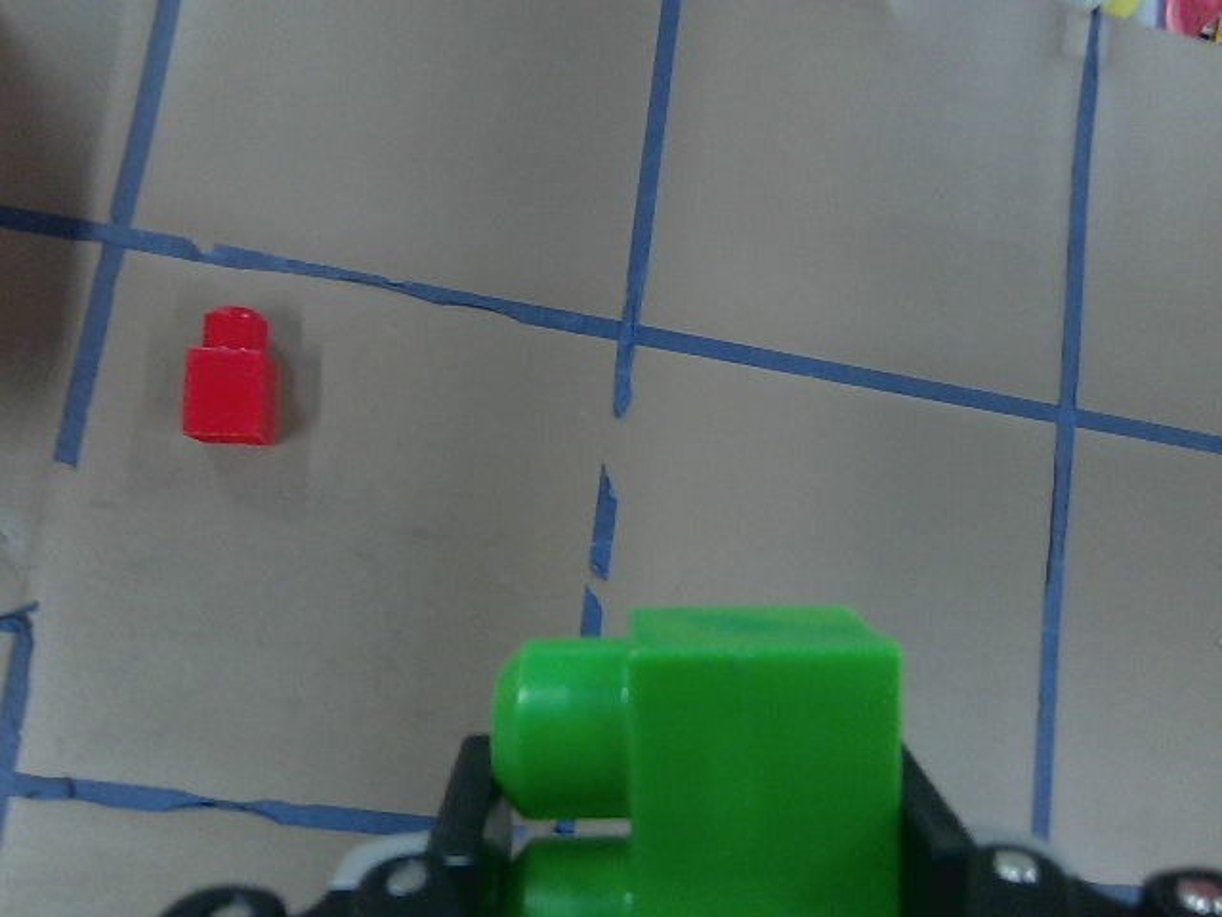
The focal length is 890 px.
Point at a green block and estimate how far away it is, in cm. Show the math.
Pixel: (736, 730)
Opposite edges: (495, 762), (900, 762)
Size in pixels = 900 − 495 = 405 px
Physical size ≈ 6.0 cm
Distance = focal length × physical size ÷ size in pixels = 890 × 6.0 ÷ 405 = 13.2 cm
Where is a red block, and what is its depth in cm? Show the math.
Pixel: (231, 371)
Opposite edges: (230, 306), (230, 442)
Size in pixels = 442 − 306 = 136 px
Physical size ≈ 6.1 cm
Distance = focal length × physical size ÷ size in pixels = 890 × 6.1 ÷ 136 = 39.9 cm
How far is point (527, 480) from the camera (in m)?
0.416
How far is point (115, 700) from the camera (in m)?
0.377
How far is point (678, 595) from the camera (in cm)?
42.2
